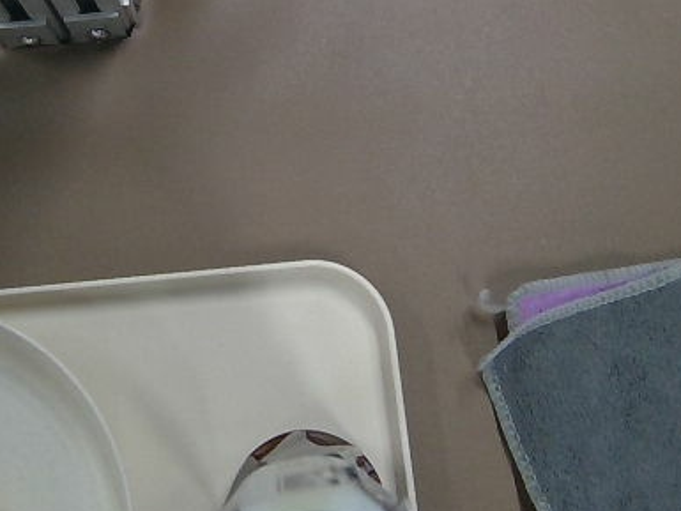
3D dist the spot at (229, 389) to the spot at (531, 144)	7 inches
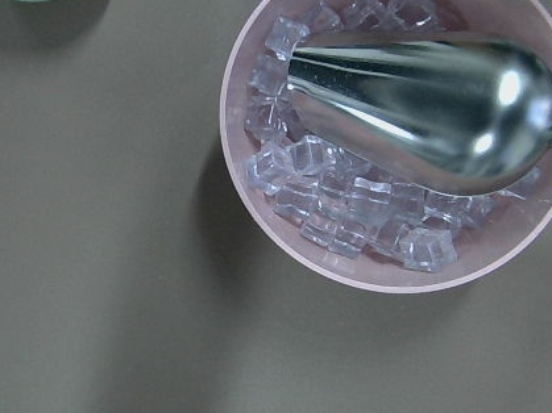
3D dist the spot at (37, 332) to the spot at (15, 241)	3 inches
